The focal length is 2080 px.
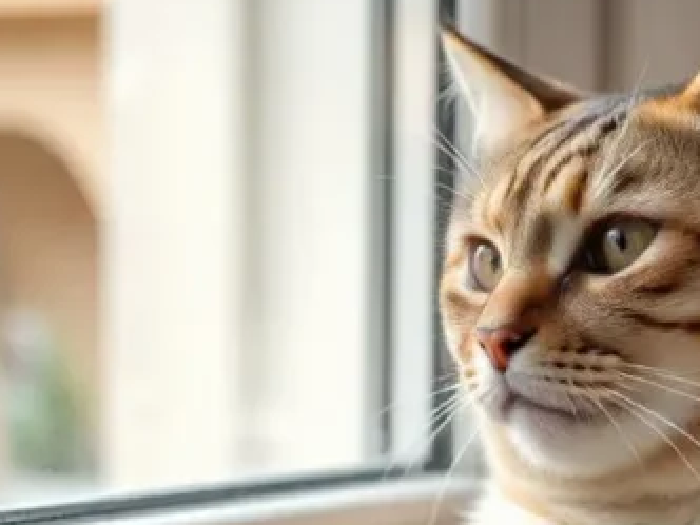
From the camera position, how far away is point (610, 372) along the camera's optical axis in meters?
1.14

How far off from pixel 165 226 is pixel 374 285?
58 cm

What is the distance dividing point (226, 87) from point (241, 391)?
258 millimetres

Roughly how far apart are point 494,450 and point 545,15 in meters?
0.33

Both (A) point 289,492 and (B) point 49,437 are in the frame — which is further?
(B) point 49,437

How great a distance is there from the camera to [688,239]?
116 centimetres

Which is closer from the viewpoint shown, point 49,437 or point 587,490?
point 587,490

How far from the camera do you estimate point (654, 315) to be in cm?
115

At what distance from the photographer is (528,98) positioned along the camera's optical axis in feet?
4.21

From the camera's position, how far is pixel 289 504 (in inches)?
49.4

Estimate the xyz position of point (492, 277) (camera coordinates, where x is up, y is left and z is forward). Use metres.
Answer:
(-0.01, -0.09, 1.27)

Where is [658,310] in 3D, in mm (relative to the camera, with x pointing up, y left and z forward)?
(-27, -170, 1146)

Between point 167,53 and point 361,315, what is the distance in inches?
22.5

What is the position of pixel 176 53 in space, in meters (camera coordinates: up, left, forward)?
(0.19, 0.16, 1.95)

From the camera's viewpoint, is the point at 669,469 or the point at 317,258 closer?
the point at 669,469

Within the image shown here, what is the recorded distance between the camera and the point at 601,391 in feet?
3.73

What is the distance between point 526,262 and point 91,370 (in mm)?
2405

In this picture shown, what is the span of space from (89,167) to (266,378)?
1.96m

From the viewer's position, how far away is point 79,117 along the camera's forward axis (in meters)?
3.49

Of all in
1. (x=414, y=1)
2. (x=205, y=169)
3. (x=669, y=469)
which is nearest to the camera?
(x=669, y=469)

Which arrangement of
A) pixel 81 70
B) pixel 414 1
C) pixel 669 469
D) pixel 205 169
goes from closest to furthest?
pixel 669 469 < pixel 414 1 < pixel 205 169 < pixel 81 70

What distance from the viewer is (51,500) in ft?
3.78

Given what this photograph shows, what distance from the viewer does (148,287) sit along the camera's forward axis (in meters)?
2.06
